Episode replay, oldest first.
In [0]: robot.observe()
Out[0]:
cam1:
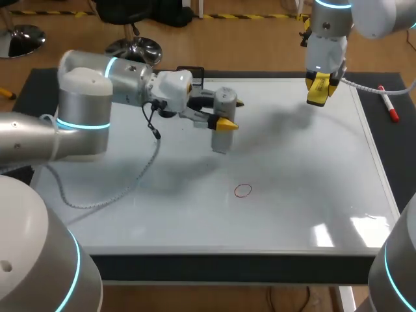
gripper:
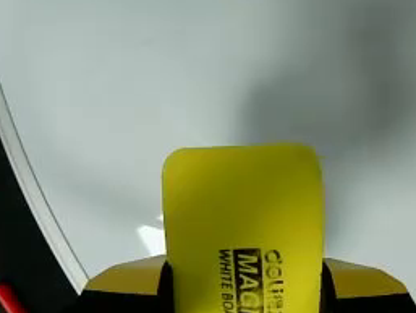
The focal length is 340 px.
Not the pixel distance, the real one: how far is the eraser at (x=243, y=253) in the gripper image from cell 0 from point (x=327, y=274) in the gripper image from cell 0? 2.6 centimetres.
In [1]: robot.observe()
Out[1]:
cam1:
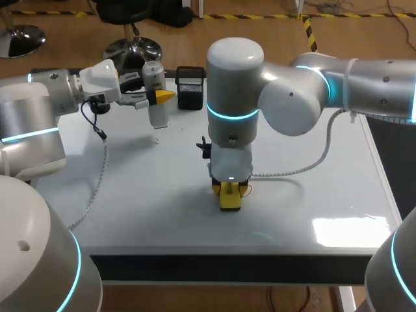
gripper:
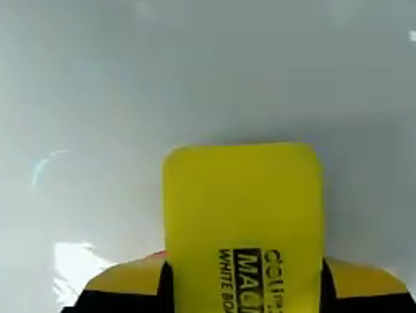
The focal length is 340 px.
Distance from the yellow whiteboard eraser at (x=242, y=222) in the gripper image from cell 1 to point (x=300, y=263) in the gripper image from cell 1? 2.1 centimetres.
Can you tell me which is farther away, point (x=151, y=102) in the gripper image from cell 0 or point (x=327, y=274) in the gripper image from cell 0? Point (x=151, y=102) in the gripper image from cell 0.
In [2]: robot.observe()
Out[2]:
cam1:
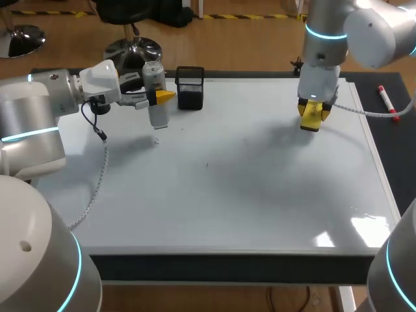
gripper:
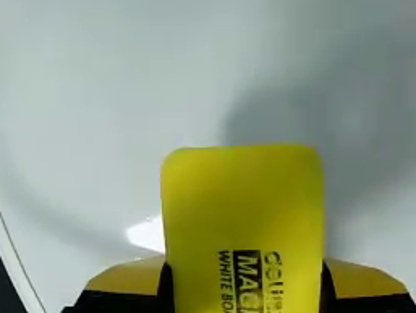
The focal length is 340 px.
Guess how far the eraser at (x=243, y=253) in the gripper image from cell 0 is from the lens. 9.6 centimetres.
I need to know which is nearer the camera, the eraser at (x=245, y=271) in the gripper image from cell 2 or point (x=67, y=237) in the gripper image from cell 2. The eraser at (x=245, y=271) in the gripper image from cell 2.
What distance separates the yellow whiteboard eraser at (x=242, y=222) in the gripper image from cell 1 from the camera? 9.5 centimetres.
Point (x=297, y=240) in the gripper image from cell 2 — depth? 9.1 centimetres.
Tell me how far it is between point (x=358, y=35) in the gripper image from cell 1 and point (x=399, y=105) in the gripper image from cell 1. 3.4 centimetres.
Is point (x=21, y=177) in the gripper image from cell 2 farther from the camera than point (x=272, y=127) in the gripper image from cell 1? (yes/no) Yes.
